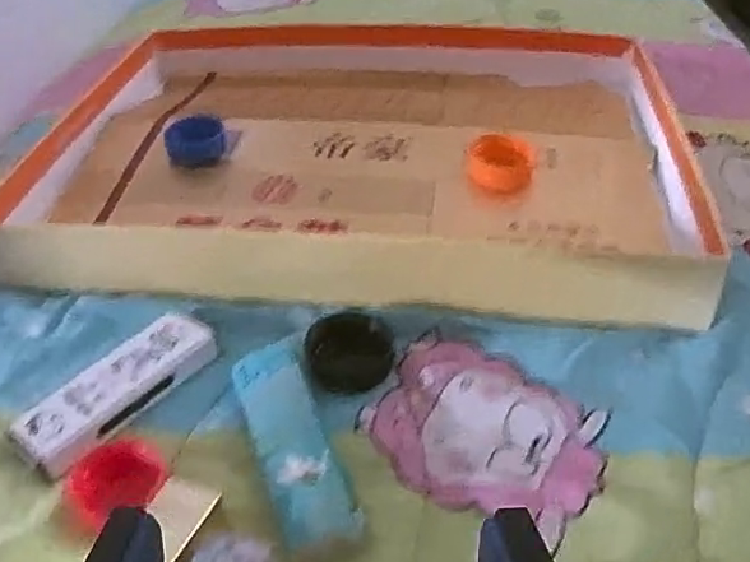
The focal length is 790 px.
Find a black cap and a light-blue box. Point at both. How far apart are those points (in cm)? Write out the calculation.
Black cap: at (348, 348), depth ≈ 26.4 cm
Light-blue box: at (297, 456), depth ≈ 22.7 cm
Offset across the image ≈ 3.4 cm
Depth offset = 26.4 - 22.7 = 3.7 cm
Straight-line distance = √(offset across the image² + depth offset²) = √(3.4² + 3.7²) = 5.0 cm
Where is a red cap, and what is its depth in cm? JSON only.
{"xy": [112, 478], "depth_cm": 23.5}
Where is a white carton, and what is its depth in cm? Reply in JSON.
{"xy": [112, 395], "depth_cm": 25.3}
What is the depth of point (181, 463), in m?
0.242
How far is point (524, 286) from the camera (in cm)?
27.1
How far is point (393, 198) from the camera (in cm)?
34.3
